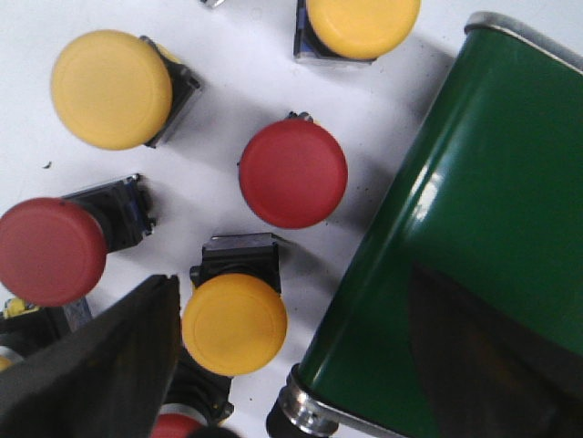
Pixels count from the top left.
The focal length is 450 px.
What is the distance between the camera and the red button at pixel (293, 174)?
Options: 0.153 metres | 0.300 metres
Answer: 0.153 metres
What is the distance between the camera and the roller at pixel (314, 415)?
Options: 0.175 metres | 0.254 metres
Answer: 0.175 metres
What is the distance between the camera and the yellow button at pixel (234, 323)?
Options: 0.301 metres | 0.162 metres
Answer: 0.162 metres
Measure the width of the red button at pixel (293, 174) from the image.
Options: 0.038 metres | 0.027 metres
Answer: 0.038 metres
